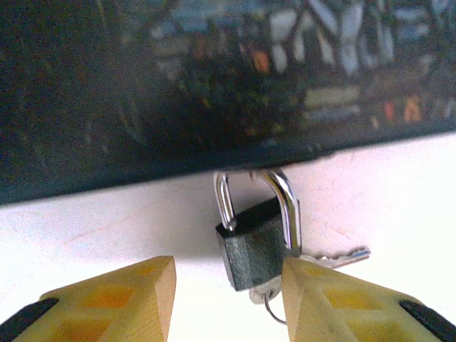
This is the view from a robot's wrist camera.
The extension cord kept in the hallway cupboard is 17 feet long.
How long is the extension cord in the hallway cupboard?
The extension cord is 17 feet long.
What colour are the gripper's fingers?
Yellowish-orange.
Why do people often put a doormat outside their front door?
People use a doormat to wipe dirt off their shoes before going inside.
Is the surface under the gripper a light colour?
Yes, the surface is whitish.
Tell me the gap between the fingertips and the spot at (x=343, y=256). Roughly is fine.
6 cm
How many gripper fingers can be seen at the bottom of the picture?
Two fingers.
